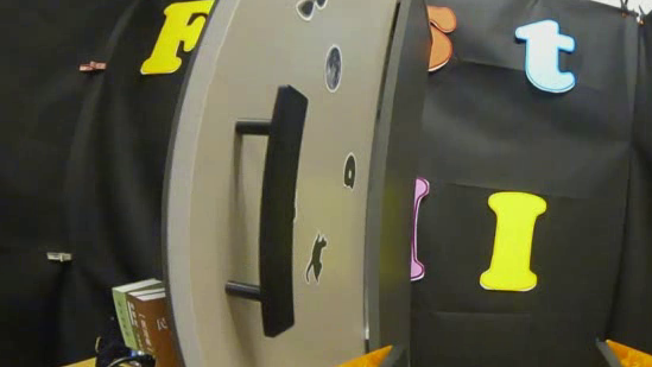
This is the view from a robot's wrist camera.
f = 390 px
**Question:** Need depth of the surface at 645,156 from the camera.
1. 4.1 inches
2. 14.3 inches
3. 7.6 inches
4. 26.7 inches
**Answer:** 4.

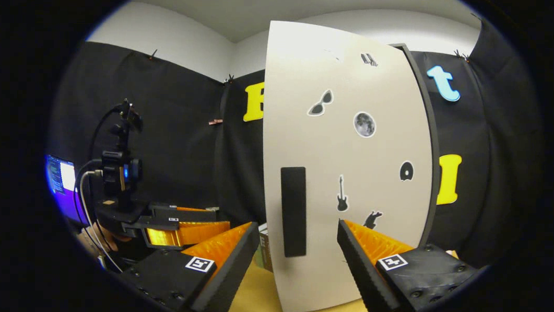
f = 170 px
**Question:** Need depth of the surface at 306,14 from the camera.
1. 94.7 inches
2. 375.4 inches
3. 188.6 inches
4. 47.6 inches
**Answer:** 4.

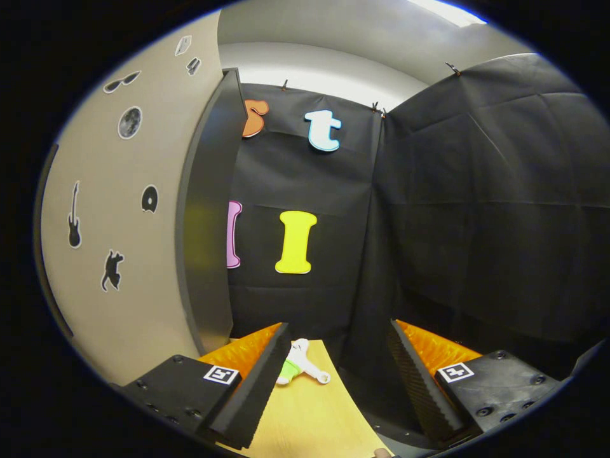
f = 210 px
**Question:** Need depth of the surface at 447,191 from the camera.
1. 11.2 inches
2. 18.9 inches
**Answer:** 2.

